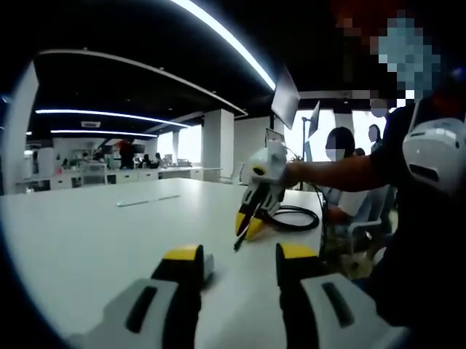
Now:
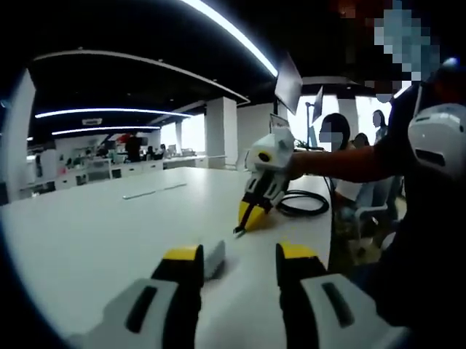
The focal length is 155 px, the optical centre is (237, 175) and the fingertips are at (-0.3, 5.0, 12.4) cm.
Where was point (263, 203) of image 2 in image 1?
[260, 214]
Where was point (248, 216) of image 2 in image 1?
[245, 227]
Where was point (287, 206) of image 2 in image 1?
[277, 222]
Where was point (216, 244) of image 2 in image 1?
[208, 255]
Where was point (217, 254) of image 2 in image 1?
[209, 265]
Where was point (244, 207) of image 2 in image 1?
[240, 218]
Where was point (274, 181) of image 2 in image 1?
[270, 192]
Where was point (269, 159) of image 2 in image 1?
[263, 173]
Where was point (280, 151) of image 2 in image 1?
[274, 164]
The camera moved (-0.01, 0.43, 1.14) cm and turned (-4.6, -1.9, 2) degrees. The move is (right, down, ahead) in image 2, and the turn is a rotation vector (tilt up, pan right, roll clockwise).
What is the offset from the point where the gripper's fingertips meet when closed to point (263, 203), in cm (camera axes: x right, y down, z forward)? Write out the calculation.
In image 1: (260, 214)
Lens distortion: small
With the camera's turn undone = (260, 214) rotated by (4.6, 1.9, -2) degrees = (266, 200)
Disparity in x = 266 - 263 = 3 px, too small to triangulate
Depth by eye ≈ 27.9 cm
Right of the camera ≈ 4.8 cm
Down from the camera ≈ 5.2 cm
Offset = (right, down, depth) - fingertips = (4.8, 5.2, 27.9) - (-0.3, 5.0, 12.4) = (5.1, 0.2, 15.5) cm
If I closed now, would that point be between the fingertips? no
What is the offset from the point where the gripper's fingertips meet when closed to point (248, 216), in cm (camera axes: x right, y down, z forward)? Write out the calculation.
In image 1: (245, 227)
Lens distortion: small
With the camera's turn undone = (245, 227) rotated by (4.6, 1.9, -2) degrees = (251, 213)
Disparity in x = 251 - 248 = 3 px, too small to triangulate
Depth by eye ≈ 27.8 cm
Right of the camera ≈ 2.1 cm
Down from the camera ≈ 7.6 cm
Offset = (right, down, depth) - fingertips = (2.1, 7.6, 27.8) - (-0.3, 5.0, 12.4) = (2.4, 2.6, 15.4) cm
If I closed now, would that point be between the fingertips? no
